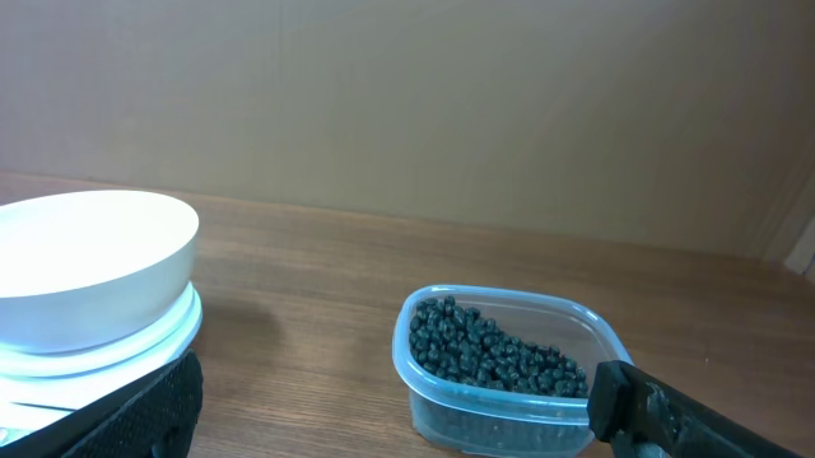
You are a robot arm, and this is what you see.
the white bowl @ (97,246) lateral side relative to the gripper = left
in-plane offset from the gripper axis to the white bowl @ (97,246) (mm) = 278 to the left, 97 down
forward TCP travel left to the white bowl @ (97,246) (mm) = 256
